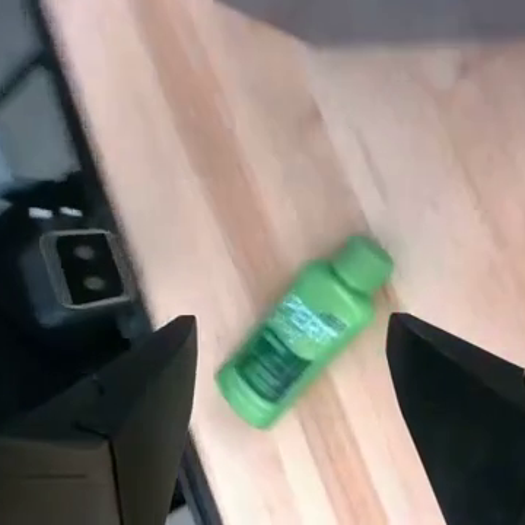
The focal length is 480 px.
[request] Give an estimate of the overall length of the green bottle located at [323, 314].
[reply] Approx. 10 centimeters
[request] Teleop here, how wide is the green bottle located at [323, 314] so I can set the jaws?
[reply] Approx. 3 centimeters
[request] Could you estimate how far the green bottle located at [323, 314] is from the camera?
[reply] Approx. 19 centimeters
